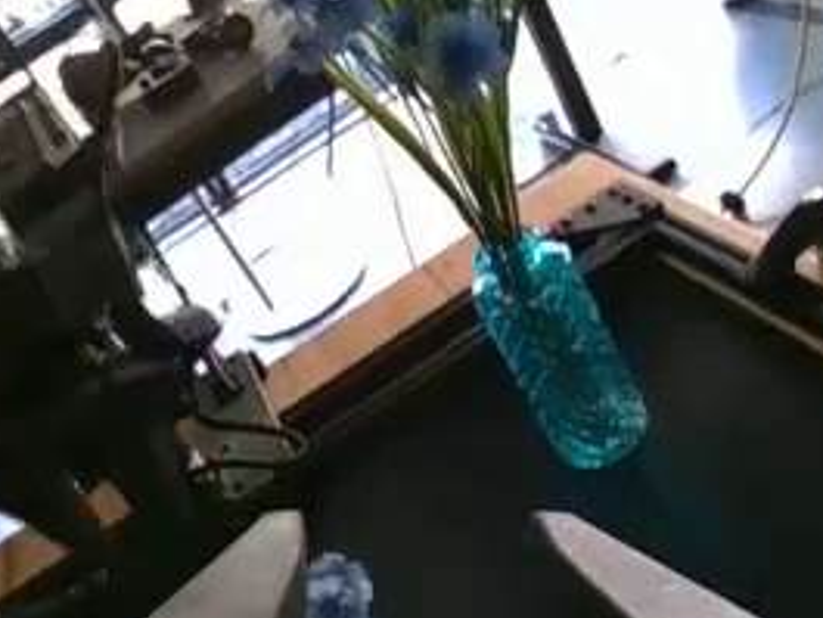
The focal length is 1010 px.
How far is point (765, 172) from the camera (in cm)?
229.1
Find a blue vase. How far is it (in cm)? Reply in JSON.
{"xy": [532, 299], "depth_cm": 50.1}
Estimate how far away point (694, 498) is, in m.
0.50
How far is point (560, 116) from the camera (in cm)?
281.5
